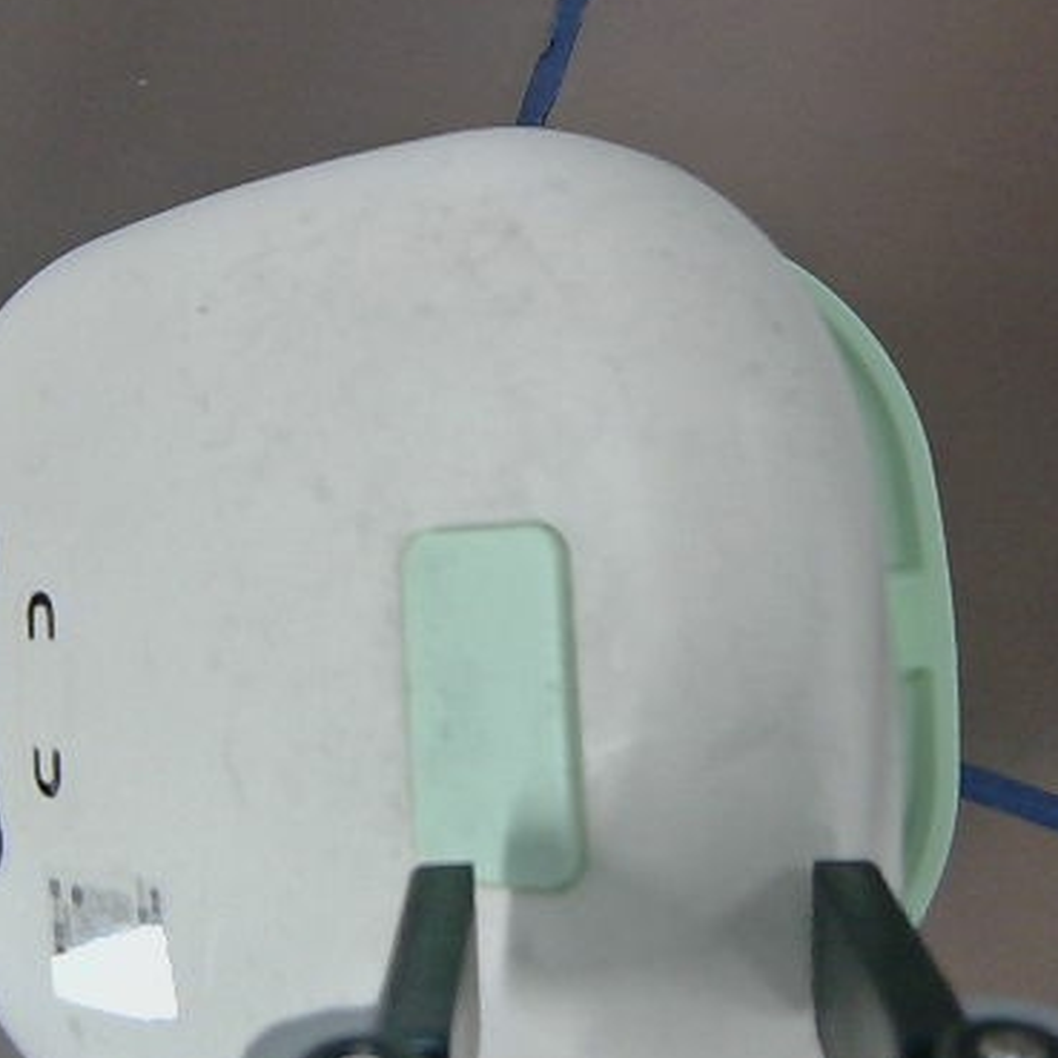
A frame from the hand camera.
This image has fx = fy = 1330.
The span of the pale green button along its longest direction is 47 millimetres.
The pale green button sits 179 millimetres from the camera.
